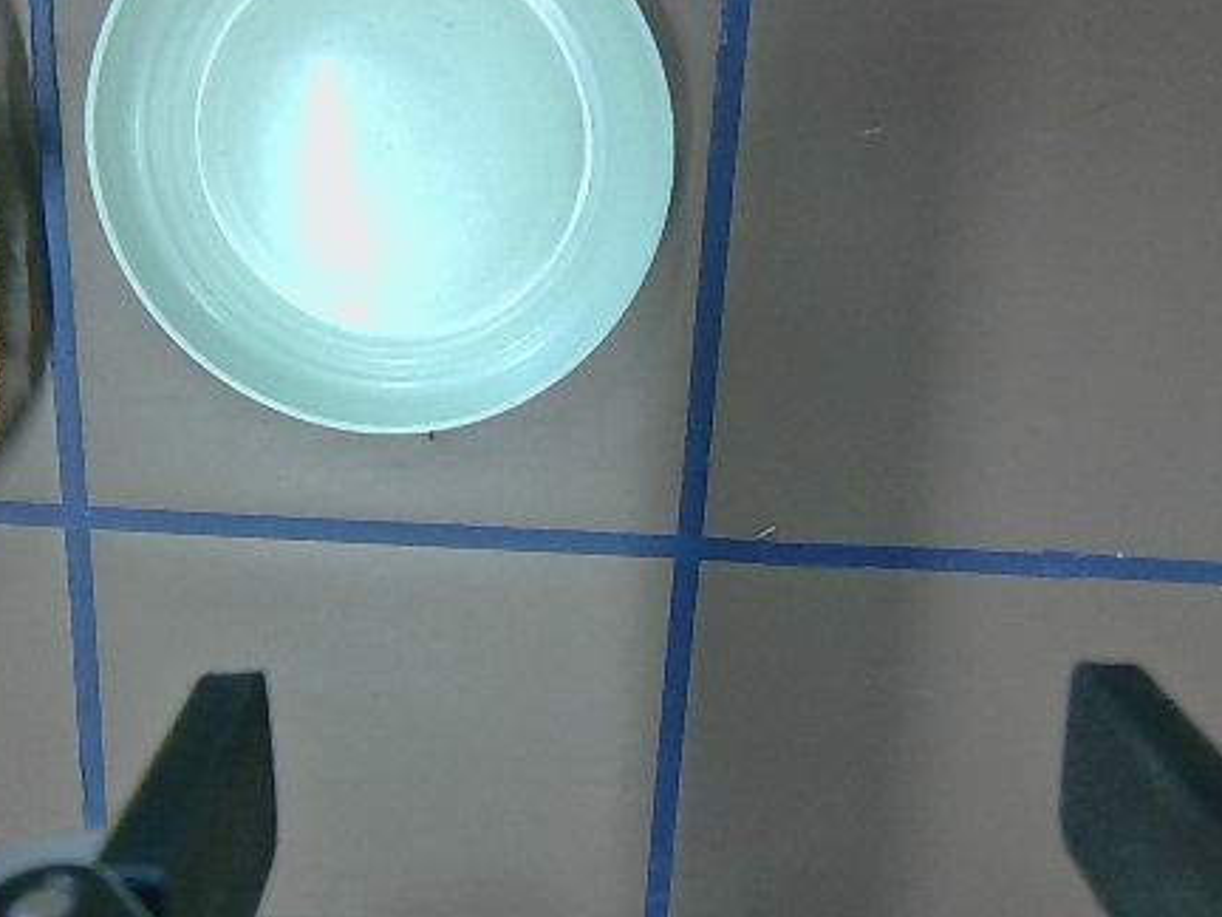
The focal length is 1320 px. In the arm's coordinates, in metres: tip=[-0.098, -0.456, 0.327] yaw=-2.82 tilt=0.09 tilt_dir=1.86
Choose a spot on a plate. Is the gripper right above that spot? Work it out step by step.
Plate: pixel (383, 123)
Where the gripper would land: (626, 227)
Offset right in the image ≈ -0.084 m
Offset up in the image ≈ 0.036 m
Image right, in the arm's axes = (cos(yaw), sin(yaw)) = (cos(-2.82), sin(-2.82)) = (-0.949, -0.316)
Image up, in the arm's axes = (-sin(yaw), cos(yaw)) = (0.316, -0.949)
Move = offset right * image right + offset up * image up = -0.084 * (-0.949, -0.316) + 0.036 * (0.316, -0.949) = (0.091, -0.008) m
New position = tip + move = (-0.098, -0.456) + (0.091, -0.008) = (-0.007, -0.464) m
Length of the move = sqrt(0.091^2 + (-0.008)^2) = 0.091 m
Lined up (within 0.02 m)? 0.091 >= 0.02, so no
